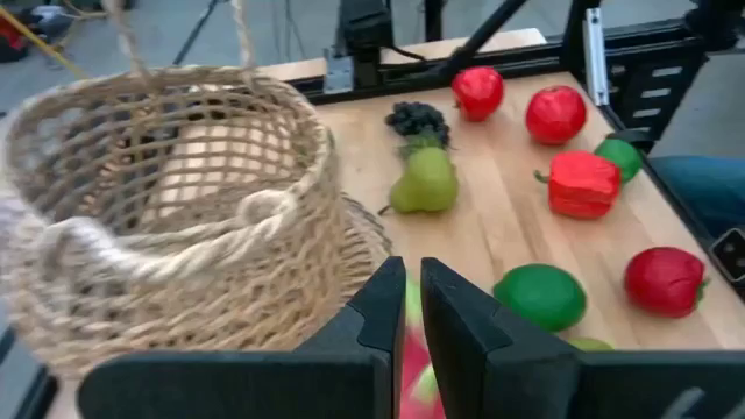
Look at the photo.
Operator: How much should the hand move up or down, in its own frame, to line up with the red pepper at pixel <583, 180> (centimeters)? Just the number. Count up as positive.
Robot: -5.6
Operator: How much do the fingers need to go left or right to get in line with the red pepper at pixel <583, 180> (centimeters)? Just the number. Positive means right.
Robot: 22.7
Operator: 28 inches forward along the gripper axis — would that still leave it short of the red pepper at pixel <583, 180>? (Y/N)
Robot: N
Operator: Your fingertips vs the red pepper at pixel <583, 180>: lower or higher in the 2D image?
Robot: lower
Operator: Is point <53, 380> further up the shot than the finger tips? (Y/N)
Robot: N
